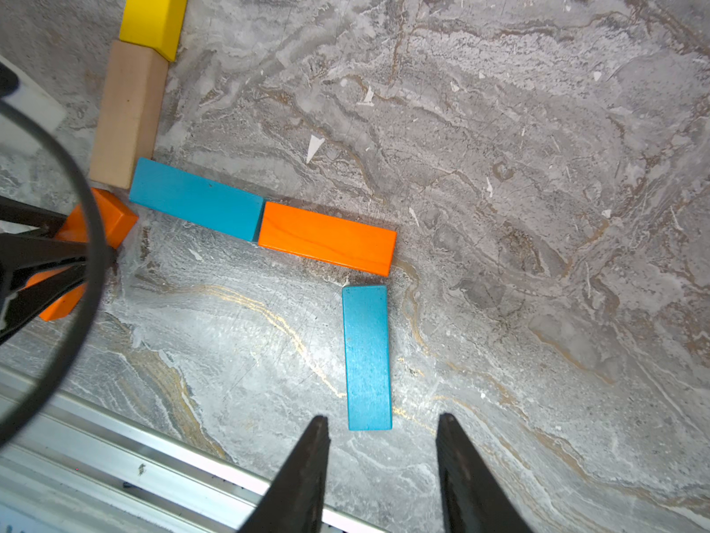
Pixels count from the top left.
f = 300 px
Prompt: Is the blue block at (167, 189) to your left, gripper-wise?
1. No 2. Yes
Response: 2

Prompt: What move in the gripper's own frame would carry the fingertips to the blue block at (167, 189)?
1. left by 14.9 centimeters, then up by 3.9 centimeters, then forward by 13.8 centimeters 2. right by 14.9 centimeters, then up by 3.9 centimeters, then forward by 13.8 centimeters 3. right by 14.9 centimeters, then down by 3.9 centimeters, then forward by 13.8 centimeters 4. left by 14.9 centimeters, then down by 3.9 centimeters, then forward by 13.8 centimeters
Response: 1

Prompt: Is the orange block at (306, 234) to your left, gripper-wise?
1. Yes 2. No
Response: 1

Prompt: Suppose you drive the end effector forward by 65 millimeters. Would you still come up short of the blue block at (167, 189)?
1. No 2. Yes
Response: 2

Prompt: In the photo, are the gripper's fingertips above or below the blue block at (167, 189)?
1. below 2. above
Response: 1

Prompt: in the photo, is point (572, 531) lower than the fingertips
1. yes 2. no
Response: 1

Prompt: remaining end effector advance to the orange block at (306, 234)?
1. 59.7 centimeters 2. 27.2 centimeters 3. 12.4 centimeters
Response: 3

